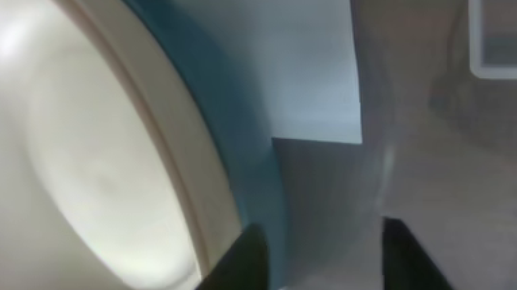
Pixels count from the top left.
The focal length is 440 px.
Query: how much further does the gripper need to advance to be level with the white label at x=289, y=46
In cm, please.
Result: 9.0
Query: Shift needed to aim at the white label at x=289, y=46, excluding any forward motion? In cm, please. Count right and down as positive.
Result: [-1.0, -1.4]
